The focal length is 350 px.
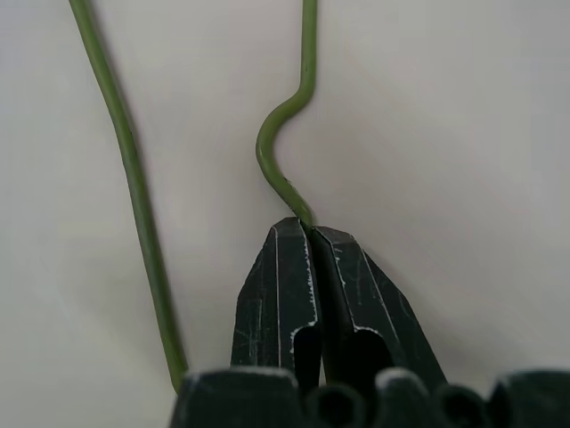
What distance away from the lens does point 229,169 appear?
0.353 feet

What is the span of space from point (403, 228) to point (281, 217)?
0.04m

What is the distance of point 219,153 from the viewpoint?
108 mm

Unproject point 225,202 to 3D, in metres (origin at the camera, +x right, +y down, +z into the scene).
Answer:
(-0.017, -0.003, 0.107)

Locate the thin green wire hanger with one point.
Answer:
(135,179)

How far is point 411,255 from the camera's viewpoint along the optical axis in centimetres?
11.1

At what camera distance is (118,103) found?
0.351ft

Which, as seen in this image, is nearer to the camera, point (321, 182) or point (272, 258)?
point (272, 258)

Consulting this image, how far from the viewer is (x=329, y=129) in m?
0.11

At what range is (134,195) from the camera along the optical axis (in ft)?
0.35

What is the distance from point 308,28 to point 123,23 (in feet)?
0.20

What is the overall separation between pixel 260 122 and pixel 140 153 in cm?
3.8

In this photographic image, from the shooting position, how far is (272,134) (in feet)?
0.36

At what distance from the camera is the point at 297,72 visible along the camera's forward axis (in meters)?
0.11

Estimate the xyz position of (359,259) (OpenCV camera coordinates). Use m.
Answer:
(0.016, 0.009, 0.072)

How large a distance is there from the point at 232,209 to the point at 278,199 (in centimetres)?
1.4

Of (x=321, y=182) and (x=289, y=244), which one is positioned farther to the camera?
(x=321, y=182)

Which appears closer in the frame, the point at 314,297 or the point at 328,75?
the point at 314,297
